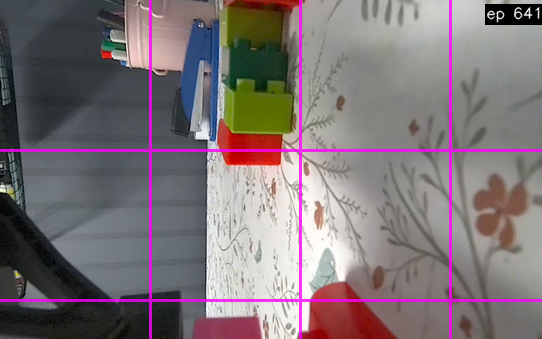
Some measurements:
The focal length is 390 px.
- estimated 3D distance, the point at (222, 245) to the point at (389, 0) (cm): 42.0
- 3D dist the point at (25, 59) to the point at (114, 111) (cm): 14.6
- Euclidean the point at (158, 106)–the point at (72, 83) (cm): 13.8
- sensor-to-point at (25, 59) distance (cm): 64.4
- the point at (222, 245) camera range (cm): 49.9
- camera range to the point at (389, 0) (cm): 11.4
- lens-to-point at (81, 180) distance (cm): 69.9
